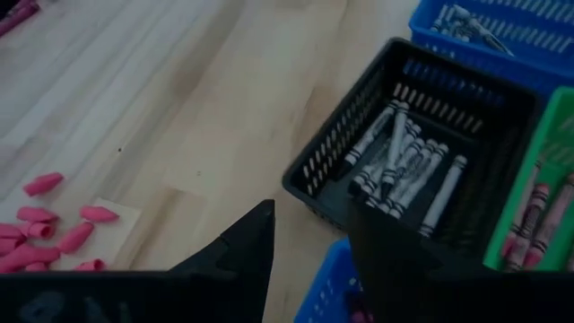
Q1. If the gripper must move away from the grey crayon near (453, 175), should it shift left or right in this view?
A1. left

Q2. Which direction of camera yaw, right or left, would take the grey crayon near (453, 175) farther from the middle of the image?
A2. left

Q3. Which way should the wrist camera pan, right or left, to push the black basket near (475, 112) out of the image soonest?
A3. left

